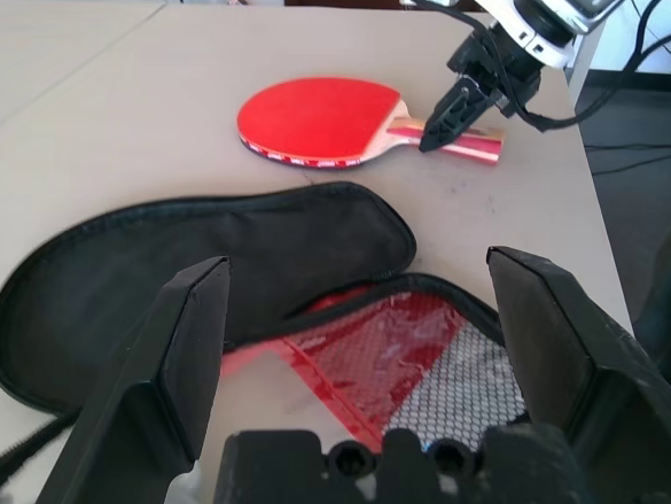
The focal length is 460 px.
Which of the two, pixel <61, 318> or pixel <490, 97>, is further from the camera?
Depth comparison of pixel <61, 318> and pixel <490, 97>: the farther is pixel <490, 97>.
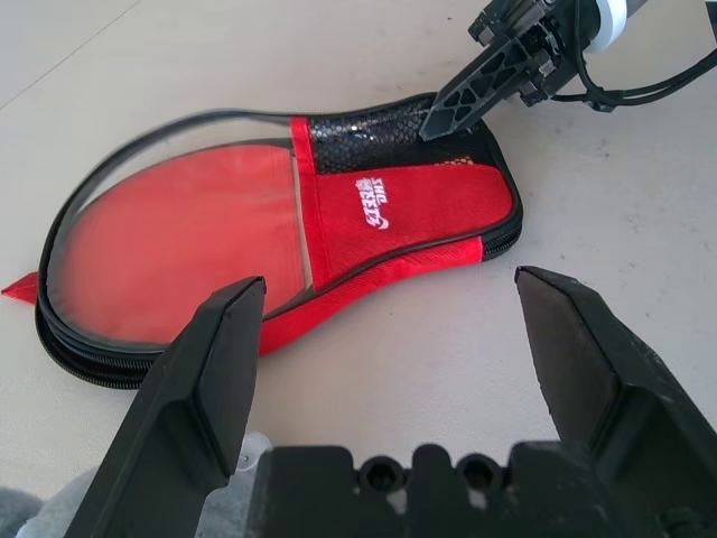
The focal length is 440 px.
Which of the two, the small white logo near <372, 204> or pixel <193, 508>, is further from the camera?
Depth comparison of the small white logo near <372, 204> and pixel <193, 508>: the farther is the small white logo near <372, 204>.
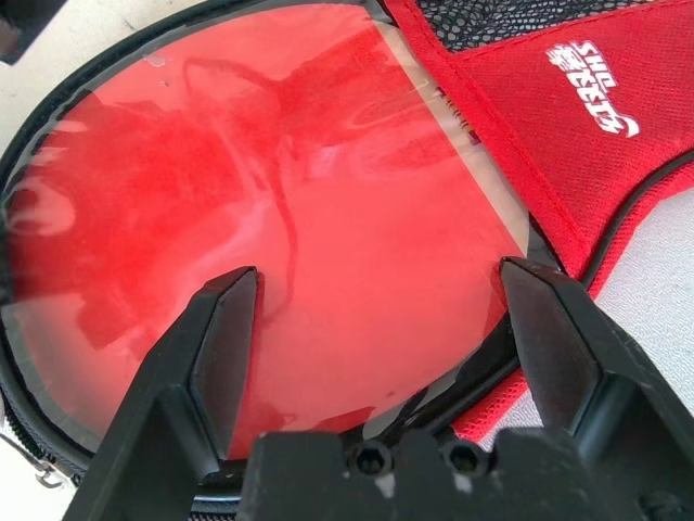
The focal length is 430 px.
Which of the two, pixel <192, 450> or pixel <435, 205>, is further from the camera?
Depth comparison of pixel <192, 450> and pixel <435, 205>: the farther is pixel <435, 205>.
